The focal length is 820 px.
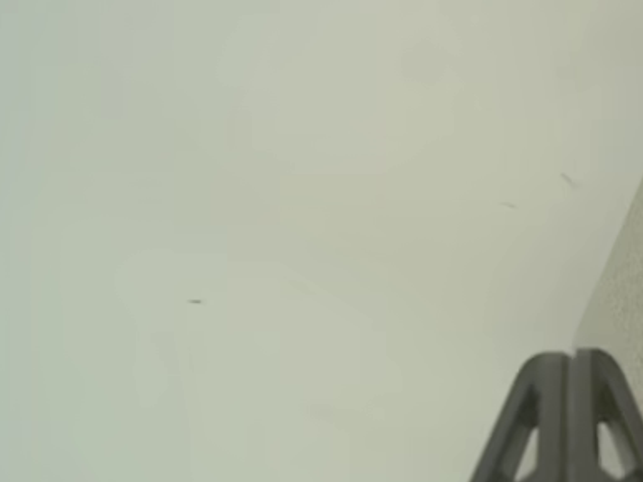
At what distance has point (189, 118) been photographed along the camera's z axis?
1.840 ft

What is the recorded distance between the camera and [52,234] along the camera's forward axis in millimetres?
593

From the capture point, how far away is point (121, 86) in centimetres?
55.8

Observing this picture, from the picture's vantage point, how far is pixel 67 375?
0.624 meters

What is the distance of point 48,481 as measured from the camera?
2.132ft

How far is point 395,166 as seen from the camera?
56.4 centimetres

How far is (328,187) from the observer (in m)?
0.570

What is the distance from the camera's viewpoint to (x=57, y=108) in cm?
56.6

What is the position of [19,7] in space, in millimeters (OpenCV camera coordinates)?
(-160, -127, 550)

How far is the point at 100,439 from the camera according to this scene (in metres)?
0.638
